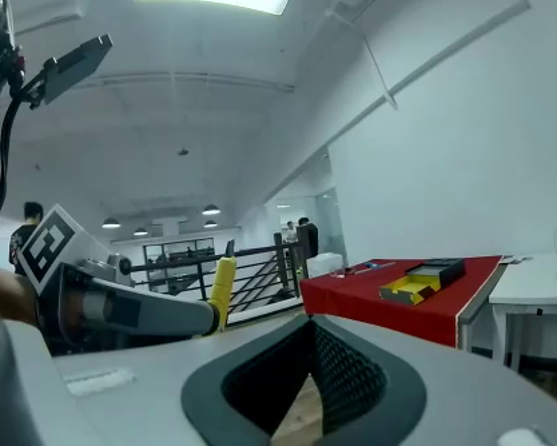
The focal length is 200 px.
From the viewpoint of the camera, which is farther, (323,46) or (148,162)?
(148,162)

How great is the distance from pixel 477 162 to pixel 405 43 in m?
1.13

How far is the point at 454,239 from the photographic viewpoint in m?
1.05

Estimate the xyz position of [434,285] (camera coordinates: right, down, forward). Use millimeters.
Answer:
(647, 271, 672)

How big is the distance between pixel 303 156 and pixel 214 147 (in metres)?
3.06

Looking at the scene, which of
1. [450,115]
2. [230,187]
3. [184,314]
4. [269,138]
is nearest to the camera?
[184,314]

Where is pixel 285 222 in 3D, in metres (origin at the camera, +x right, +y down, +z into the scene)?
(0.188, -0.020, 5.893)

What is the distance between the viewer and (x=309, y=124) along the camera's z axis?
8.713 ft

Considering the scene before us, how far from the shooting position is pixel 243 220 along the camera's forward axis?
679.0cm

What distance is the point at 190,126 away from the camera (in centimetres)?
391.4

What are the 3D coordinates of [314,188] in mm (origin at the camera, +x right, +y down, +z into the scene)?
(1028, -994, 5722)

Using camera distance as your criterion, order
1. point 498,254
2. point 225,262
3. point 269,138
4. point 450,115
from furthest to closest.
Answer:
point 269,138 → point 450,115 → point 498,254 → point 225,262

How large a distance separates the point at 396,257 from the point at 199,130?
442.8 centimetres

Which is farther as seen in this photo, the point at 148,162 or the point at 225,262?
the point at 148,162

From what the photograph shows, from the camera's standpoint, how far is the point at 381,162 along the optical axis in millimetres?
1624

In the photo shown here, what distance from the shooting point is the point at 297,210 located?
585.3cm

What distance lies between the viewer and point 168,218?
20.813 ft

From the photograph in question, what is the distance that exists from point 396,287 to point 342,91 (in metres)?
2.07

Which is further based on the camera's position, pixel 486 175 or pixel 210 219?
pixel 210 219

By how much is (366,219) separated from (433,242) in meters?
0.75

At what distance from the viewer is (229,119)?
3958 millimetres

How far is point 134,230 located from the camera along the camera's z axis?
622.2 cm

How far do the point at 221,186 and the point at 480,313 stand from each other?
725.8 cm
